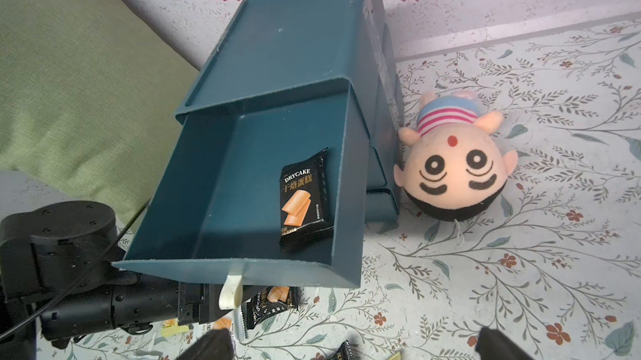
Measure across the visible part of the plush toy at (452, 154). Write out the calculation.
Physical size ≈ 13.9 cm
Opposite edges: (414, 129), (502, 188)
Size in the image = √((502 - 414)² + (188 - 129)²) = 106 px
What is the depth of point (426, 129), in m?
0.362
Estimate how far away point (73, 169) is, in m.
0.460
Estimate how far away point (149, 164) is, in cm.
55.0
